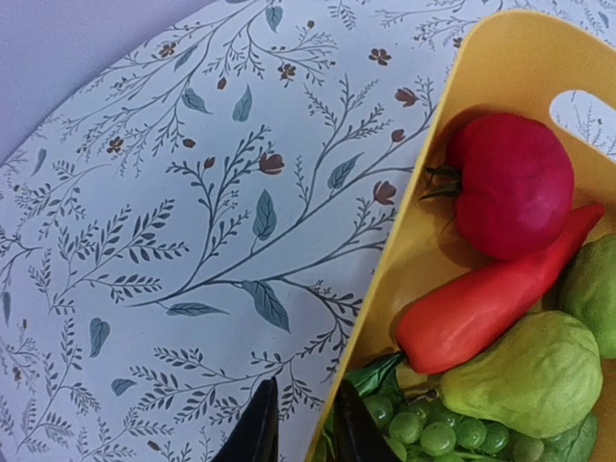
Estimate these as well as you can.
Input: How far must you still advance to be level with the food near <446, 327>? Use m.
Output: It's 0.046m.
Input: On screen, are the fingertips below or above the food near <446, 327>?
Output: The fingertips appear below the food near <446, 327> in the photo.
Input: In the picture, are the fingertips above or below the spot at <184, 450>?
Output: The fingertips appear above the spot at <184, 450> in the picture.
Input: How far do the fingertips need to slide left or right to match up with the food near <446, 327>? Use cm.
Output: 6.7cm to the right to line up with the food near <446, 327>.
